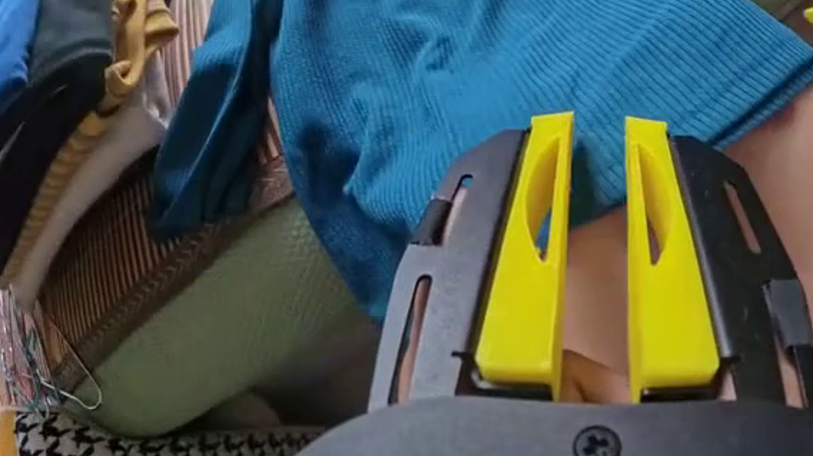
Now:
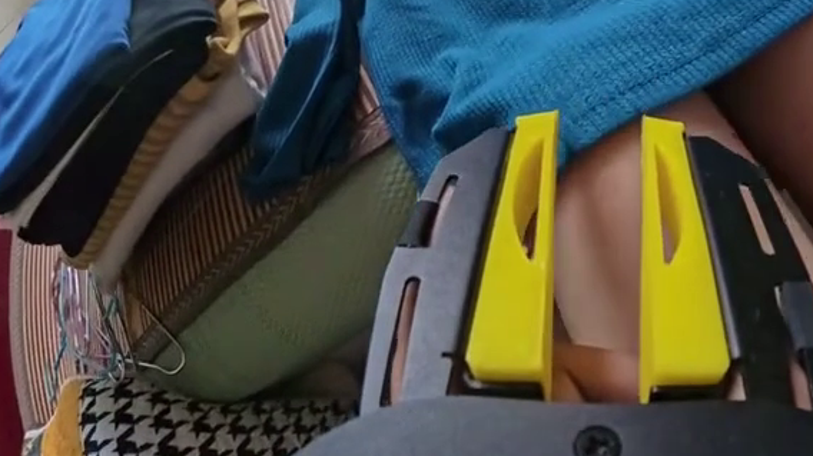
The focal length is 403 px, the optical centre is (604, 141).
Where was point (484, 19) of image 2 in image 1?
[399, 56]
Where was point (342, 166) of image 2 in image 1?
[243, 218]
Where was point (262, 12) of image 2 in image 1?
[173, 25]
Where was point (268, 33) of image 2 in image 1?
[181, 47]
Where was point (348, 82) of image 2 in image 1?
[254, 117]
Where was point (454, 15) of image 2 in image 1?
[368, 49]
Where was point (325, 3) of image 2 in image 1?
[237, 22]
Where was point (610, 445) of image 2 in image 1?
on the gripper
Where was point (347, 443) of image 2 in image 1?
on the gripper
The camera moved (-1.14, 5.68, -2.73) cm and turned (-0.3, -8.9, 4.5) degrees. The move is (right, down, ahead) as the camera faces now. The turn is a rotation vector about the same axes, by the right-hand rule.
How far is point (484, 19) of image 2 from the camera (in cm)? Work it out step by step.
Match in image 1: (399, 56)
Lens distortion: too large to triangulate
Depth by eye: about 36.0 cm
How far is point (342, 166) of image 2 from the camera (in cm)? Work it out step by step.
Match in image 1: (243, 218)
Lens distortion: too large to triangulate
Depth by eye: about 31.7 cm
